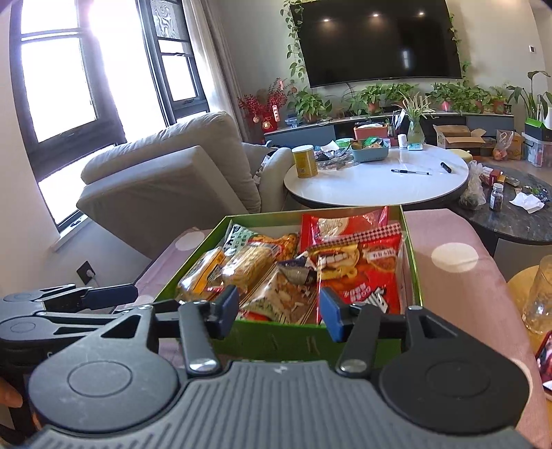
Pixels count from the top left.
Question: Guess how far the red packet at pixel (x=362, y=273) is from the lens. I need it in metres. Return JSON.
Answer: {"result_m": 0.206}

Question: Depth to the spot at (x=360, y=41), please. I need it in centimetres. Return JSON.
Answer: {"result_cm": 181.4}

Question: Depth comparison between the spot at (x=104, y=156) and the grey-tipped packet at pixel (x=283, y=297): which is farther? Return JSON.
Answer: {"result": "spot at (x=104, y=156)"}

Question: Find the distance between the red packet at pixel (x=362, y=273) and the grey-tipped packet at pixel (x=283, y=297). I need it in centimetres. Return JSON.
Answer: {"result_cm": 8.7}

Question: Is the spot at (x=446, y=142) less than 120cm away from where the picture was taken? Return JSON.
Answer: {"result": false}

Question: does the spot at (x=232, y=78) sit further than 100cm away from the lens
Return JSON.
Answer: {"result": true}

